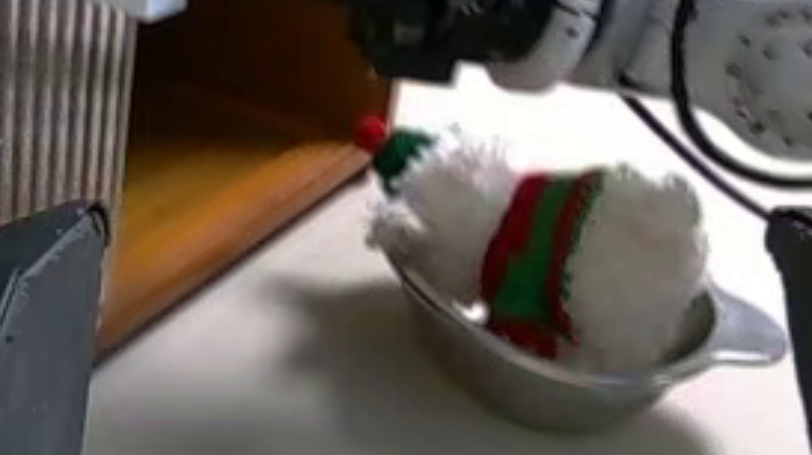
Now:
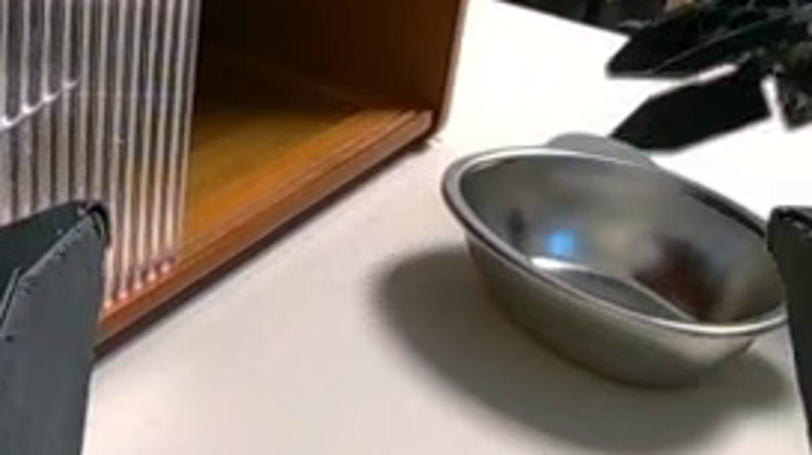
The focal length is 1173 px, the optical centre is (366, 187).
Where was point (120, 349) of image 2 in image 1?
hidden
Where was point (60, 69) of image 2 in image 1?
out of view
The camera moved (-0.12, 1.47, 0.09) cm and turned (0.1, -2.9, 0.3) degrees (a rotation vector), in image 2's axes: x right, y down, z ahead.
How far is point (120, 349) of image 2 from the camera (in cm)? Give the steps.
In image 1: hidden, so can't triangulate
Depth by eye ≈ 37.4 cm
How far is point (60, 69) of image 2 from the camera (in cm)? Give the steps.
In image 1: out of view, so can't triangulate
Depth by eye ≈ 33.0 cm
